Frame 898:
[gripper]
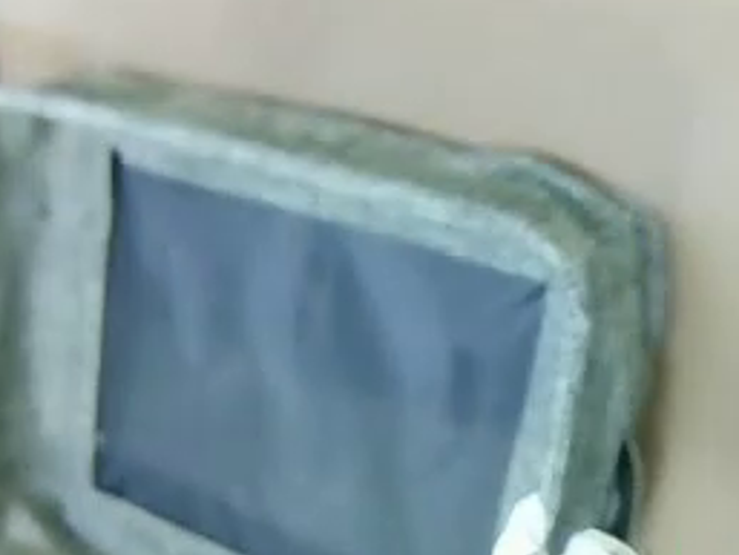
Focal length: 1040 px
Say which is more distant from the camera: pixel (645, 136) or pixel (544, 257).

Pixel (645, 136) sits farther back.

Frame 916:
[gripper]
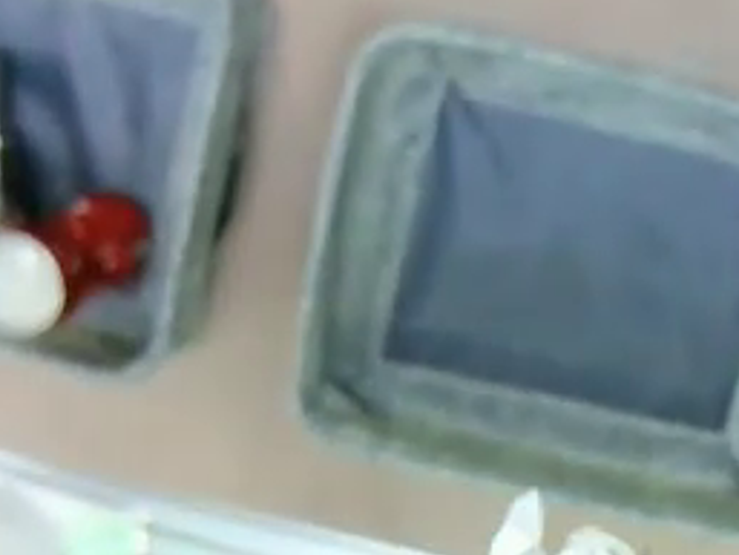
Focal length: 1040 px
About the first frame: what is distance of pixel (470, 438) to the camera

Roughly 37.9 centimetres from the viewpoint.

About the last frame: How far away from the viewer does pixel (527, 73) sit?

Roughly 56.0 centimetres from the viewpoint.

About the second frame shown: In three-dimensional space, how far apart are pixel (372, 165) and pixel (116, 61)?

The distance is about 16.6 centimetres.

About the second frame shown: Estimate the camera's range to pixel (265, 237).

Looks like 61.7 centimetres.

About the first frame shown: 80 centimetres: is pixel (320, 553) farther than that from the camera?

no

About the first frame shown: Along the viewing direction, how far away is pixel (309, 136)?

The depth is 35.2 centimetres.

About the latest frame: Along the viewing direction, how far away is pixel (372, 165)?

Depth: 58.2 centimetres.

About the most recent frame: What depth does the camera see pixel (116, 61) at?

It's roughly 60.4 centimetres from the lens.

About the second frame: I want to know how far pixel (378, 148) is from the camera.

The camera is 58.0 centimetres from pixel (378, 148).

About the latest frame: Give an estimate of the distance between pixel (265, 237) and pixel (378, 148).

Best guess: 8.8 centimetres.

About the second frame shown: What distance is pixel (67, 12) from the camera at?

60.3 centimetres.

